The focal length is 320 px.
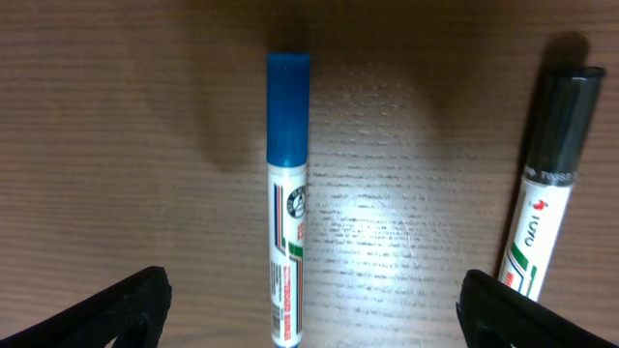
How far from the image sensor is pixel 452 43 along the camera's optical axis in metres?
0.10

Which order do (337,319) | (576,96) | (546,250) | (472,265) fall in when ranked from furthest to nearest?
(337,319), (472,265), (546,250), (576,96)

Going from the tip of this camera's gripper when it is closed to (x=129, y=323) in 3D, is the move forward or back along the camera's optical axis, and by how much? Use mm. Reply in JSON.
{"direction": "back", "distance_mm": 18}

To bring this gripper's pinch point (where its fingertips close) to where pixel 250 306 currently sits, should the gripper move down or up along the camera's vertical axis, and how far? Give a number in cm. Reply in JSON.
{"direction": "down", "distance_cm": 3.5}

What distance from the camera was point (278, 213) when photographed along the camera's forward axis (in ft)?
0.40

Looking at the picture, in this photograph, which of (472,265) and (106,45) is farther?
(472,265)

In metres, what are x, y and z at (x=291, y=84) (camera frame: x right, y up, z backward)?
(-0.007, 0.030, -0.104)

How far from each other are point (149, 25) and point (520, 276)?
0.17 meters

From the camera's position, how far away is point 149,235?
0.15m

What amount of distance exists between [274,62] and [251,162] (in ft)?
0.14

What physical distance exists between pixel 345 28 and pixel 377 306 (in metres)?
0.13

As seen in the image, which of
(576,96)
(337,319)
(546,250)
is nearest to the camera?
(576,96)

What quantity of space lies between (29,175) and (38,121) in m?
0.03

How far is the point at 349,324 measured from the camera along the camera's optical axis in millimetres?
162

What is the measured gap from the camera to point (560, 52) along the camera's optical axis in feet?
0.34

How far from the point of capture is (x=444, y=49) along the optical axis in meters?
0.11

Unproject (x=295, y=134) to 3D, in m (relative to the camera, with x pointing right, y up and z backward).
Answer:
(-0.006, 0.014, -0.110)

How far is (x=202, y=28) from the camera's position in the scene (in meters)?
0.11

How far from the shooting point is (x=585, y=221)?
128 mm

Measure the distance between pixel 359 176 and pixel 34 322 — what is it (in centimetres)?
20.9

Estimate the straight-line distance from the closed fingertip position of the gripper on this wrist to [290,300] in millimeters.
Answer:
49

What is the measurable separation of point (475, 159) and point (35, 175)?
7.51 inches

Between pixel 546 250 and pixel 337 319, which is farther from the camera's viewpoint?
pixel 337 319

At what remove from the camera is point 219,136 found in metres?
0.13

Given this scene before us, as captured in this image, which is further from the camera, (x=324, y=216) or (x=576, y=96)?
(x=324, y=216)

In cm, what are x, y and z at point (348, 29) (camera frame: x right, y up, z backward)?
(1.2, 4.9, -10.7)

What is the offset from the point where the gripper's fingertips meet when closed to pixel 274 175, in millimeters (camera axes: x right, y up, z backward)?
(-13, 33, -20)
